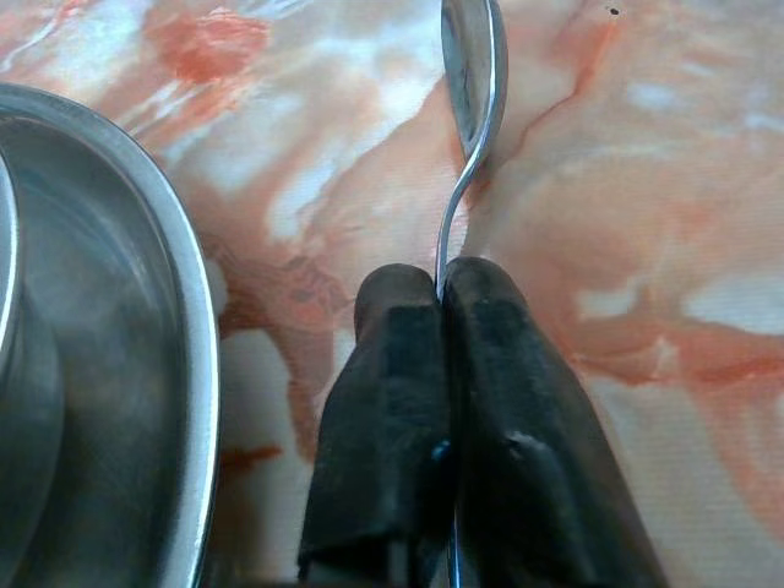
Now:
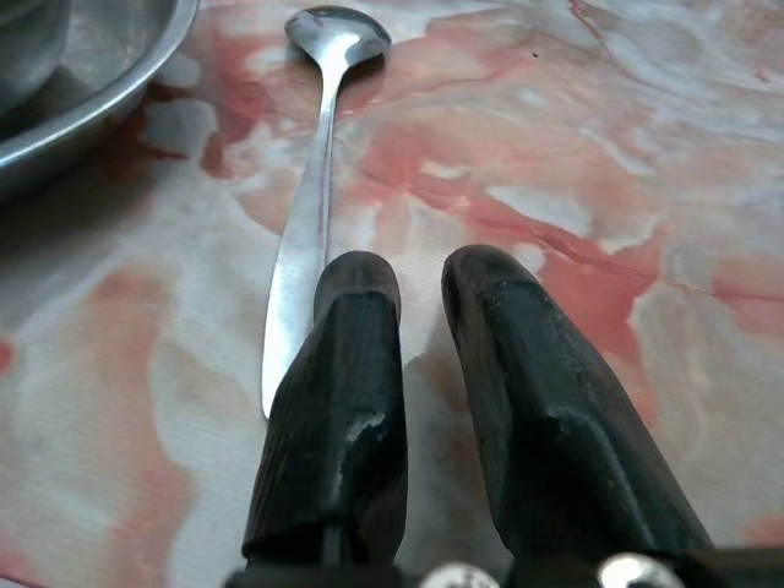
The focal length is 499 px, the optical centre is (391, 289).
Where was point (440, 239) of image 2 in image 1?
[670, 442]
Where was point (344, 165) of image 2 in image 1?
hidden
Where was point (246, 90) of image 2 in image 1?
[293, 278]
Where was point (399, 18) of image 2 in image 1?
[411, 40]
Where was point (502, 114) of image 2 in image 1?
[629, 148]
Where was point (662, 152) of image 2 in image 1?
out of view
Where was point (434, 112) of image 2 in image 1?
[540, 192]
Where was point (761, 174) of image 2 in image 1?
out of view
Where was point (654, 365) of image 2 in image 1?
out of view
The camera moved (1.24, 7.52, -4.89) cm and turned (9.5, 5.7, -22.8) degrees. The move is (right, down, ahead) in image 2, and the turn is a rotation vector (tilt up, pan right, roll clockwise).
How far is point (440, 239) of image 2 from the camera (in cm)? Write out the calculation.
Match in image 1: (670, 442)
Lens distortion: small
With the camera's turn undone = (670, 442) rotated by (-9.5, -5.7, 22.8) degrees = (530, 621)
Disparity in y = 621 - 239 = 382 px
Pixels from centre = 621 - 289 = 332 px
Depth = (focal length · move down - pixels from centre · move ahead) / disparity = (499 · 7.52 - 332 · (-4.89)) / 382 = (3752.48 - (-1623.48)) / 382 = 5375.96 / 382 = 14.1 cm
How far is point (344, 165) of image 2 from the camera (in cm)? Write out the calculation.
Match in image 1: hidden, so can't triangulate
Depth ≈ 15.4 cm
